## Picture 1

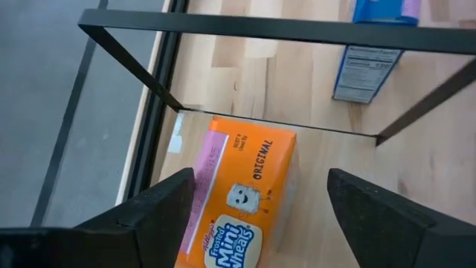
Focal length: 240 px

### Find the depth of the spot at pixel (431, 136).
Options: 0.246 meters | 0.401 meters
0.246 meters

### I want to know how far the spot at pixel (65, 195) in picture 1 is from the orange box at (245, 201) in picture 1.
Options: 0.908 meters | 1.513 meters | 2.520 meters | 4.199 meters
1.513 meters

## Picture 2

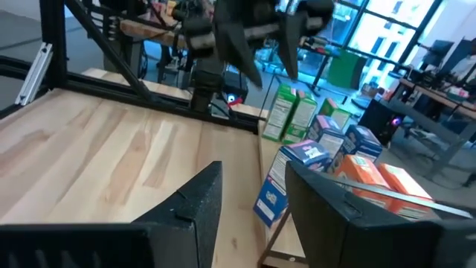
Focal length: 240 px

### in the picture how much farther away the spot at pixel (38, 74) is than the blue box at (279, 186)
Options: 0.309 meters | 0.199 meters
0.199 meters

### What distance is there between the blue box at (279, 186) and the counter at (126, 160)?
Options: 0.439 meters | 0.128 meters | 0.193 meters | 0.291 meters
0.291 meters

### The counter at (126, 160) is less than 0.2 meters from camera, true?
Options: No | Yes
No

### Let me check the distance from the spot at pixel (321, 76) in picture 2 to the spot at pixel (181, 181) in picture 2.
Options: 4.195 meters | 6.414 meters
4.195 meters

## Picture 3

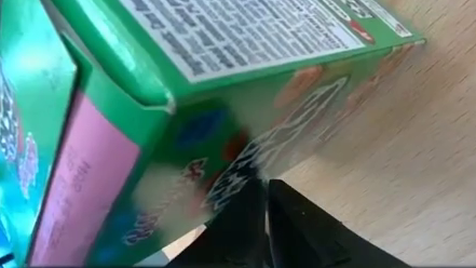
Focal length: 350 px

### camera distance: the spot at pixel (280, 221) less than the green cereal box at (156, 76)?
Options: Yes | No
No

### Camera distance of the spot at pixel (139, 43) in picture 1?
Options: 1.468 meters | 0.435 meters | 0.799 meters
1.468 meters

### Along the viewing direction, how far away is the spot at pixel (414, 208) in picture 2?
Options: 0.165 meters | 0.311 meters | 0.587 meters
0.311 meters

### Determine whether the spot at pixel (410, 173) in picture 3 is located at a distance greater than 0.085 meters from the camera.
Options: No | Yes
Yes

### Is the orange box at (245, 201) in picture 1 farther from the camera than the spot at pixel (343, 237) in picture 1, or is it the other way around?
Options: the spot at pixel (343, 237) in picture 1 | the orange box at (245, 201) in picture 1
the spot at pixel (343, 237) in picture 1

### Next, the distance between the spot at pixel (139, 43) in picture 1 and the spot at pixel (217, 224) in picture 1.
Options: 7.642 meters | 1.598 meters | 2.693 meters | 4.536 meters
1.598 meters

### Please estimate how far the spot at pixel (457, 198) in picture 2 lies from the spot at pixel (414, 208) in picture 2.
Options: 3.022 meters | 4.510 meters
3.022 meters

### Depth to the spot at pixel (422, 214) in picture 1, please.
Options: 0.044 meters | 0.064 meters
0.064 meters

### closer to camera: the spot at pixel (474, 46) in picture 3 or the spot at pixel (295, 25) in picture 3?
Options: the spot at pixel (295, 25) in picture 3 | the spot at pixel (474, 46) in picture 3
the spot at pixel (295, 25) in picture 3

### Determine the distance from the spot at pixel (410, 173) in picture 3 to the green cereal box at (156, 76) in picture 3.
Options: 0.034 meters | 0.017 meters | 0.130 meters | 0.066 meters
0.130 meters

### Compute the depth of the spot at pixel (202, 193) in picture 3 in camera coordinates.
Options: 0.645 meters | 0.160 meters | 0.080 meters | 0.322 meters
0.080 meters

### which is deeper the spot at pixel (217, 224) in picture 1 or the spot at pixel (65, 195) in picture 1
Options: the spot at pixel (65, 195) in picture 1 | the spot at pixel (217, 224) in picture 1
the spot at pixel (65, 195) in picture 1

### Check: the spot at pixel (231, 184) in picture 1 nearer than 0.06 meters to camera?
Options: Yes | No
No

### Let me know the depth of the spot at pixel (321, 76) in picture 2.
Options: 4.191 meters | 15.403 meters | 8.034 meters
4.191 meters

